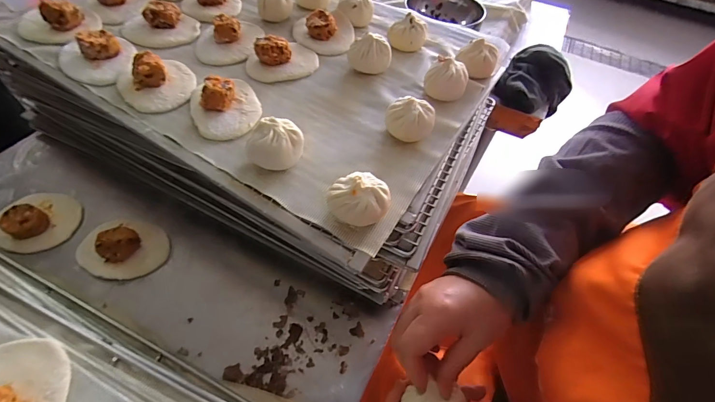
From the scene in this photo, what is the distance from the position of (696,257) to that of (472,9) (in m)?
0.598

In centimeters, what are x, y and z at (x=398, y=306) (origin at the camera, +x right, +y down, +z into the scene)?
(5.0, 12.7, 43.2)

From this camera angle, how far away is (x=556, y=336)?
0.935 ft

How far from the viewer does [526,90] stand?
663 mm

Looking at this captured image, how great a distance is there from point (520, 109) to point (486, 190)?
157.4cm

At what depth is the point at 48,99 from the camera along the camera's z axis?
0.475m

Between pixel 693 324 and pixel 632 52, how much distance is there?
2679mm

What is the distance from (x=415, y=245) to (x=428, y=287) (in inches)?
2.56

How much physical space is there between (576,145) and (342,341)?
1.058 ft

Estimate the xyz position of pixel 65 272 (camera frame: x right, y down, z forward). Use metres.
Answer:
(-0.347, 0.086, 0.427)

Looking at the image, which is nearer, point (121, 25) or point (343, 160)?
point (343, 160)

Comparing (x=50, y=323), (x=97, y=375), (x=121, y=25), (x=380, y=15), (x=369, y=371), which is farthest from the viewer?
(x=380, y=15)

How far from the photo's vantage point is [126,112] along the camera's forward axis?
1.342ft

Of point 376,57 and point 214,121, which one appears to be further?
point 376,57

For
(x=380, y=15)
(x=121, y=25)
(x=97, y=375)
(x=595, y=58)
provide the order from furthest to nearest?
(x=595, y=58) → (x=380, y=15) → (x=121, y=25) → (x=97, y=375)

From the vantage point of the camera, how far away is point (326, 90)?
1.531ft

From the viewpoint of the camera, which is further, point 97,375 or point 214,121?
point 214,121

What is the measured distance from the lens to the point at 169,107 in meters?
0.418

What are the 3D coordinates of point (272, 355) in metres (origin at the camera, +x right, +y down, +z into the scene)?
(-0.093, 0.168, 0.389)

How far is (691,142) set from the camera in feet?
0.946

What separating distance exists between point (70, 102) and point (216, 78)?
0.217 meters

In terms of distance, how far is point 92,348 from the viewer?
1.002 ft

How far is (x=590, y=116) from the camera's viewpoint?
6.703ft
